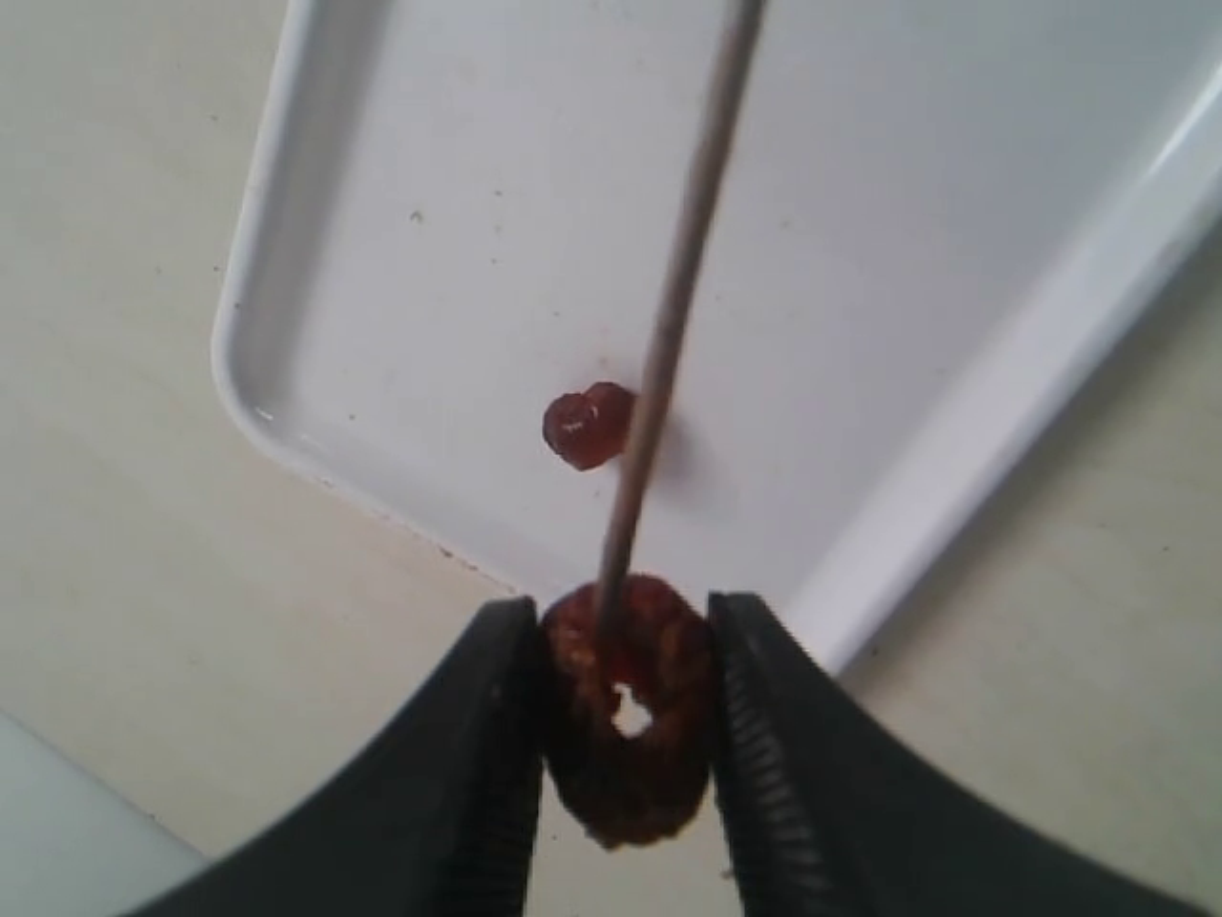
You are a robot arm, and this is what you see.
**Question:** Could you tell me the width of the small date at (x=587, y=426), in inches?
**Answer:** 0.8in

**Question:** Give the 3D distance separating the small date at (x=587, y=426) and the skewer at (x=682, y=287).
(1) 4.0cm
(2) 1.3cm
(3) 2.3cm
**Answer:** (1) 4.0cm

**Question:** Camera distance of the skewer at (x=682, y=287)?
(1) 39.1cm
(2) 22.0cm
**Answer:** (2) 22.0cm

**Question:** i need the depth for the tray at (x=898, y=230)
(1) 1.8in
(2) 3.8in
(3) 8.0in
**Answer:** (3) 8.0in

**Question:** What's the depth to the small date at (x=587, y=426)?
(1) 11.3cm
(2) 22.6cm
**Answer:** (2) 22.6cm

